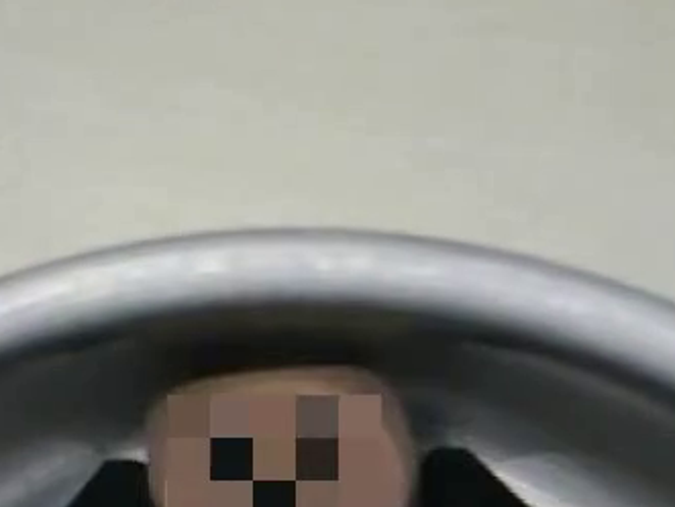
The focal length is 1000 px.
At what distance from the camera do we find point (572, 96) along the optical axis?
0.494ft

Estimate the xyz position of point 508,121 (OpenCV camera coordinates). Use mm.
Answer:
(25, -19, 150)

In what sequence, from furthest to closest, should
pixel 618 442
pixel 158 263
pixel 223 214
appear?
pixel 223 214
pixel 618 442
pixel 158 263

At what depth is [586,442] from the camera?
0.127 m

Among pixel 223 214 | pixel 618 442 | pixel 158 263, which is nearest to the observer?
pixel 158 263

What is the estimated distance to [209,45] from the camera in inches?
5.95

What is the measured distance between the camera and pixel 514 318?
9.9 centimetres

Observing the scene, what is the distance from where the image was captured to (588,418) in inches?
4.76

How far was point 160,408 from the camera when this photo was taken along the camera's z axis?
11.2 cm

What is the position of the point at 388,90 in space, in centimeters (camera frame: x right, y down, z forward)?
(0.7, -2.4, 15.0)

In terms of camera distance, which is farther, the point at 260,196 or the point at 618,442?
the point at 260,196

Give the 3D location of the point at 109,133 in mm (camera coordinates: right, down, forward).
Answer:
(-34, -18, 148)

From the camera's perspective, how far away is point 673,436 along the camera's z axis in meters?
0.111

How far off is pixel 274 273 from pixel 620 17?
80 mm

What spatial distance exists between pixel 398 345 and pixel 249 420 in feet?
0.061

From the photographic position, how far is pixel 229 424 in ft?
0.355

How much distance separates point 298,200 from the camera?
0.147m

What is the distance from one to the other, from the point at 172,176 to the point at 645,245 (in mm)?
68

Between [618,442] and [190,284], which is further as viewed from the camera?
[618,442]

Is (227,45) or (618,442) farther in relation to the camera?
(227,45)

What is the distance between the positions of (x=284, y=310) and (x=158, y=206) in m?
0.051

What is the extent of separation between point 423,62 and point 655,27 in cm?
3.3

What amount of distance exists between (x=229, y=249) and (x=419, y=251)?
0.061ft
